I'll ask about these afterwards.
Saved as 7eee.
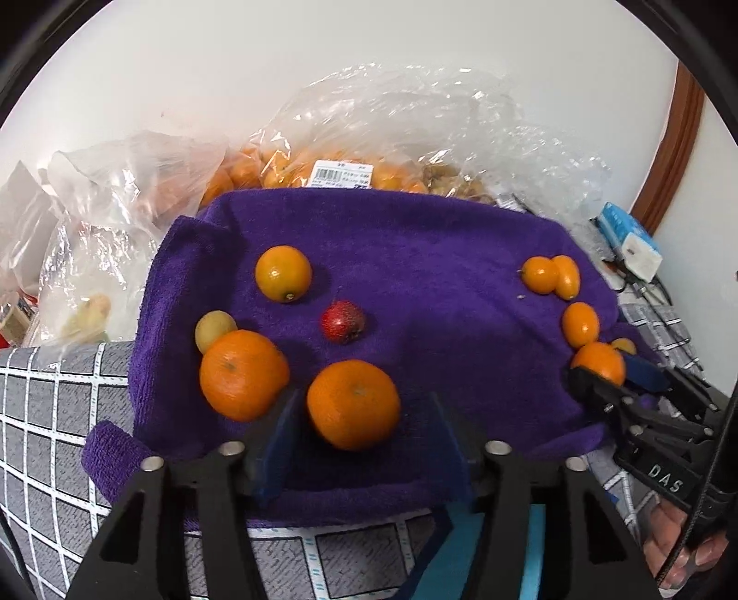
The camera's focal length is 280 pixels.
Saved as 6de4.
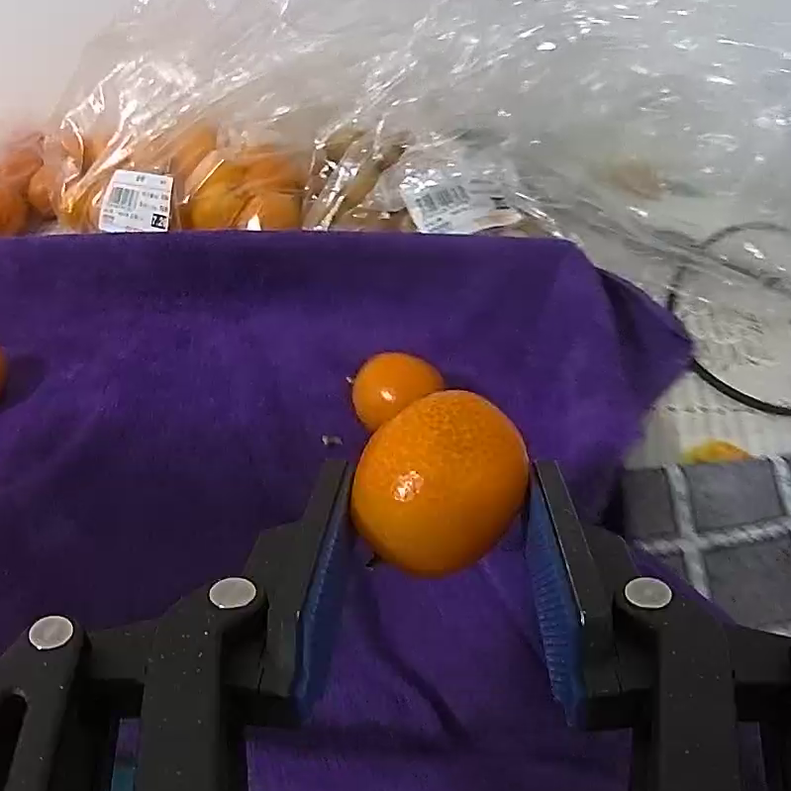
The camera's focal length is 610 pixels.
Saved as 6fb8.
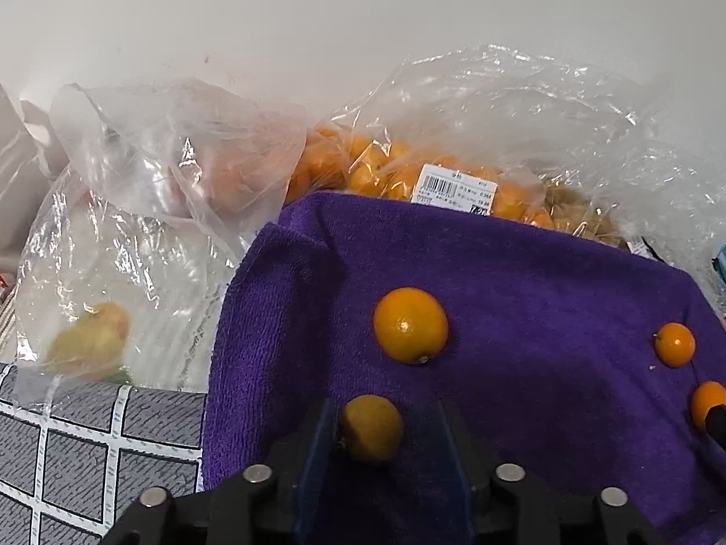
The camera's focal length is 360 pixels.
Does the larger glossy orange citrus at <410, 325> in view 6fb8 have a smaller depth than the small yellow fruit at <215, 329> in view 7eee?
No.
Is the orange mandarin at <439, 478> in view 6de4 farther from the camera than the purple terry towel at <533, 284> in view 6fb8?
No.
